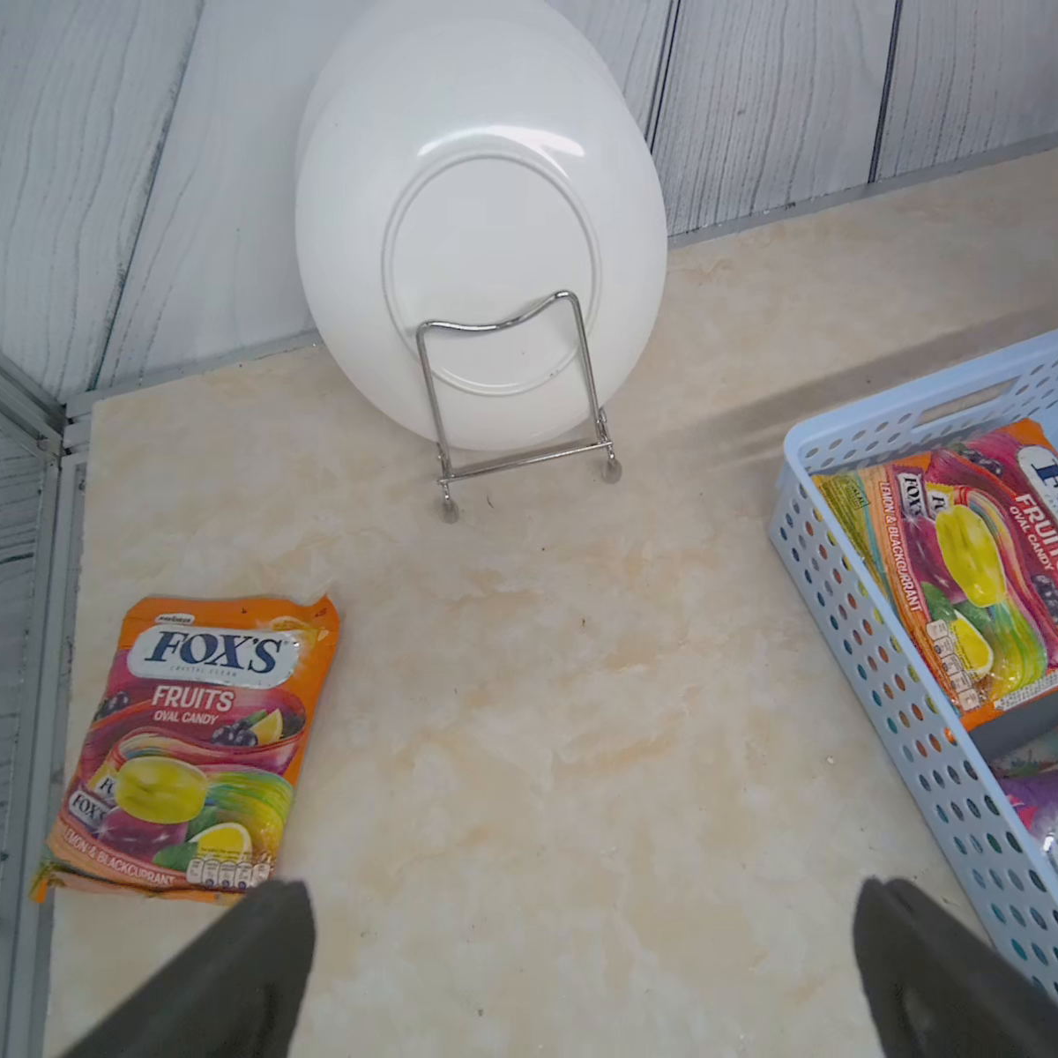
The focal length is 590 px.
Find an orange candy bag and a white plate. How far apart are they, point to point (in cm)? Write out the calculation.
Orange candy bag: at (182, 787), depth: about 30.9 cm
White plate: at (476, 174), depth: about 27.9 cm
Difference in the image plane: about 32.3 cm
Depth difference = 30.9 - 27.9 = 3.0 cm
Total distance = sqrt(difference in the image plane^2 + depth difference^2) = sqrt(32.3^2 + 3.0^2) = 32.4 cm
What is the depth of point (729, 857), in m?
0.31
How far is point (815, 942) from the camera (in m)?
0.29
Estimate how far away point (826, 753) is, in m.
0.33
